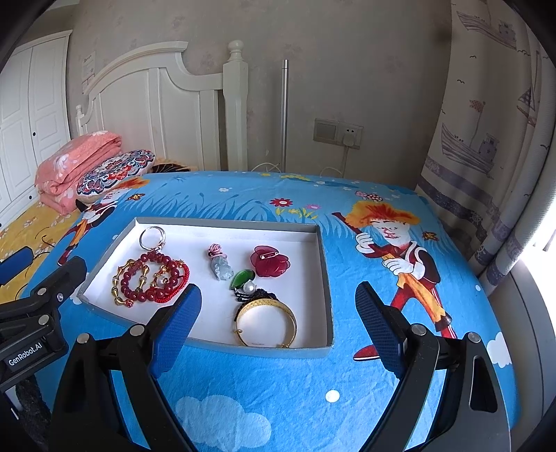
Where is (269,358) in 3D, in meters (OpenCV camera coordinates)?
(-0.009, 0.119, 0.172)

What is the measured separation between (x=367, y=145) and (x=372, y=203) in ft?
1.291

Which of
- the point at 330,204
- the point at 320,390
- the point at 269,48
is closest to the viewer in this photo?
the point at 320,390

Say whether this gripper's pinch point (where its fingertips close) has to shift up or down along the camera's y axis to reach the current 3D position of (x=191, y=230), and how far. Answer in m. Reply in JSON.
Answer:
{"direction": "up", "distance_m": 0.035}

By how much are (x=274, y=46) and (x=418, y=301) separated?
84.4 centimetres

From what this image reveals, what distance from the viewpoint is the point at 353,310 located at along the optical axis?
0.707 ft

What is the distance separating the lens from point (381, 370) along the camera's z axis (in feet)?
0.514

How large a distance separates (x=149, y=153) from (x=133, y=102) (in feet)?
1.328

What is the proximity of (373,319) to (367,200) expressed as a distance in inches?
14.85

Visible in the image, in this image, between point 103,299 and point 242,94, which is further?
point 242,94

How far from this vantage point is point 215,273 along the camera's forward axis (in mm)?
239

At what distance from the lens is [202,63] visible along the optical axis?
64.8 centimetres

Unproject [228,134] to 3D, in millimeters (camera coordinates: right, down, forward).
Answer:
(-194, -364, 743)

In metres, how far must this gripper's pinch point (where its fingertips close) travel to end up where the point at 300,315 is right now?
0.098

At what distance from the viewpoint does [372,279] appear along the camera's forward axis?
0.250 metres

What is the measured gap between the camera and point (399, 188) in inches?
19.11

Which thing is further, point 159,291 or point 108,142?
point 108,142

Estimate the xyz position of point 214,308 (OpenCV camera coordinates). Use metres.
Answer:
(-0.069, 0.084, 0.212)

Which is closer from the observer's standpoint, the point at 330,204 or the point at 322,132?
the point at 330,204

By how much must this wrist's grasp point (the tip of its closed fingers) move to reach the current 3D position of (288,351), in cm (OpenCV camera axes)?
(0.6, 6.3, 2.6)

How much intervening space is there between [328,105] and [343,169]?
248mm

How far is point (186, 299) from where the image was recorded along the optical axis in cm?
9.3

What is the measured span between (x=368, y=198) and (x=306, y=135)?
42.6 centimetres

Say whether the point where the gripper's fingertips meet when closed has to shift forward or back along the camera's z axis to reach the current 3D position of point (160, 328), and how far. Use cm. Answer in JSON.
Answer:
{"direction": "back", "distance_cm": 6.0}

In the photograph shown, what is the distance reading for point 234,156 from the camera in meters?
0.796

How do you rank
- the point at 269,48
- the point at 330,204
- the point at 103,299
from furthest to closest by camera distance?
the point at 269,48 → the point at 330,204 → the point at 103,299

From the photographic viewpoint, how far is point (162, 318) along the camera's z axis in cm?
7.5
